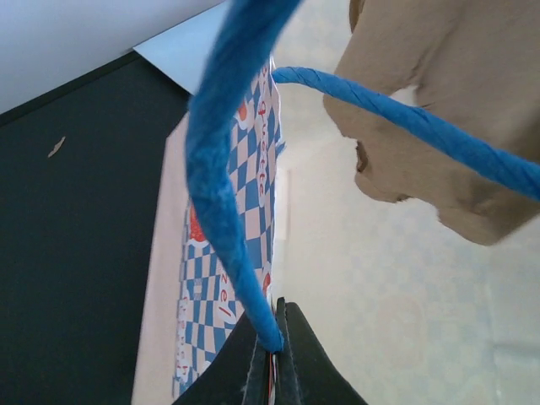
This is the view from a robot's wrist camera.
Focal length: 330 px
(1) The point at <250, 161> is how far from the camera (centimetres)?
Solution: That's 9.4 centimetres.
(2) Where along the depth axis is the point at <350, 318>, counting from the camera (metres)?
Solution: The depth is 0.216 metres.
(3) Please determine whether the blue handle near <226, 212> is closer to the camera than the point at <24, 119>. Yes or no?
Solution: Yes.
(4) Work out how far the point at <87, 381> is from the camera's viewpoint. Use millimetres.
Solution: Roughly 352 millimetres from the viewpoint.
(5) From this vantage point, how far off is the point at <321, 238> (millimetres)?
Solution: Around 252 millimetres.
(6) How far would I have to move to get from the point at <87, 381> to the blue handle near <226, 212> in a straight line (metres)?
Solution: Close to 0.406 metres.
